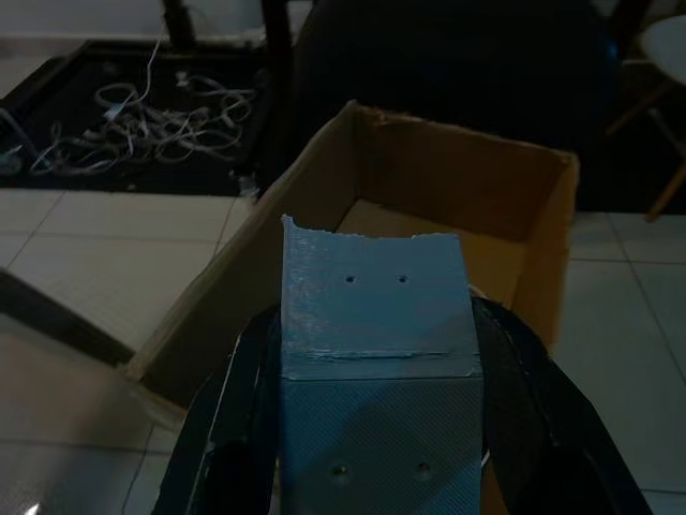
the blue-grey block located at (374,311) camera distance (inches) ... 3.6
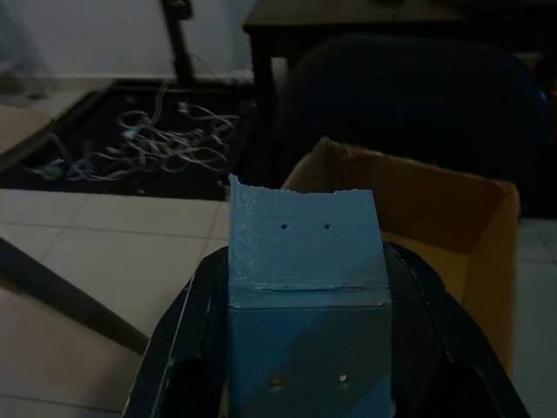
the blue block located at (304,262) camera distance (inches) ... 3.4
